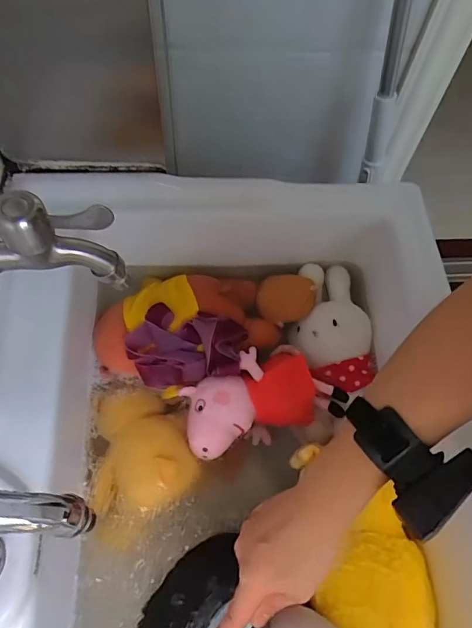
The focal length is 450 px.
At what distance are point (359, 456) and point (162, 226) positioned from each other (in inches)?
14.16

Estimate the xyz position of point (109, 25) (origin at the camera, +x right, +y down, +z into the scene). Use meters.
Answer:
(-0.189, -0.431, 0.673)

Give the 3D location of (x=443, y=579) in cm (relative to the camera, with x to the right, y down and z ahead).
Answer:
(20.4, 26.2, 44.5)

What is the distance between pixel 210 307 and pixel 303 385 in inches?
5.60

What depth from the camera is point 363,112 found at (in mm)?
777

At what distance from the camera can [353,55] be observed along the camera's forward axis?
0.639 m

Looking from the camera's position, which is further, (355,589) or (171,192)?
(171,192)

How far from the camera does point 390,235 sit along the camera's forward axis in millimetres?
587

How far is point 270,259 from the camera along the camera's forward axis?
0.624 metres

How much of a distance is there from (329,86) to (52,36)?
0.460 metres

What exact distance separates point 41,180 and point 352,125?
54.5 cm

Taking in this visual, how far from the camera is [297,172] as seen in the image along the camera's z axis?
0.916 meters

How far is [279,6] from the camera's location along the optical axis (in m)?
0.529

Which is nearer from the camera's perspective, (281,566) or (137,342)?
(281,566)

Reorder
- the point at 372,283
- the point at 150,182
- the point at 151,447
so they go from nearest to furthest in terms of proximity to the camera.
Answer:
1. the point at 151,447
2. the point at 150,182
3. the point at 372,283

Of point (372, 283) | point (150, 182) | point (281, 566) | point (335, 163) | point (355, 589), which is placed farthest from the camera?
point (335, 163)

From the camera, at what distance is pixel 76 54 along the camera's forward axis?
751mm

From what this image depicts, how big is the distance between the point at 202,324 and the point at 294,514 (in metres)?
0.239

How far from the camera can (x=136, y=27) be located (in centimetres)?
65.8

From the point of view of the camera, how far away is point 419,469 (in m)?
0.322

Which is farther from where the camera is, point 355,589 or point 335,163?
point 335,163

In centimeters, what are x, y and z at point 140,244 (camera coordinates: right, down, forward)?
(-12.2, -8.9, 57.7)

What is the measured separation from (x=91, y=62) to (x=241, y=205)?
0.428m
